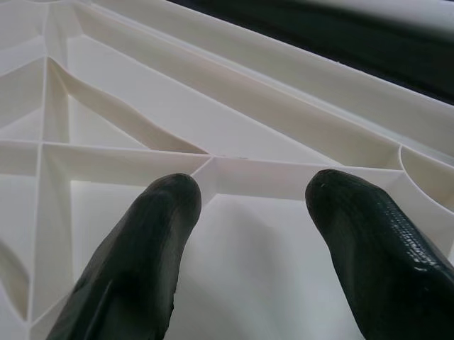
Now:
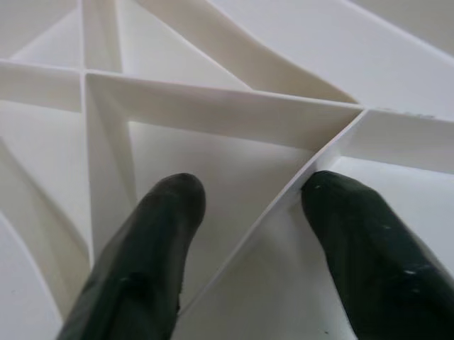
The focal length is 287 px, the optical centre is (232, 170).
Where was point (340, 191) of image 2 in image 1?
on the gripper
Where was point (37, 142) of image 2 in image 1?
out of view
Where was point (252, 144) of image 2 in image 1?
hidden
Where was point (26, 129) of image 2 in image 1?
out of view
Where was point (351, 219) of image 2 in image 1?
on the gripper
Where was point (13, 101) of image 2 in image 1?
out of view
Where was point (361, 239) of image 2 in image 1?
on the gripper
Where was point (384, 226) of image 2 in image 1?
on the gripper
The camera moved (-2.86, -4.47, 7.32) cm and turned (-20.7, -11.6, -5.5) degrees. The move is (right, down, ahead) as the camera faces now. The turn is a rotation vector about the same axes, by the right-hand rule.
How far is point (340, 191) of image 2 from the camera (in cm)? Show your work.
In image 1: it moves with the camera, so can't triangulate
Depth by eye ≈ 7.8 cm
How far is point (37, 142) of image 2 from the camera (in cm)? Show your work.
In image 1: out of view, so can't triangulate
Depth by eye ≈ 13.1 cm
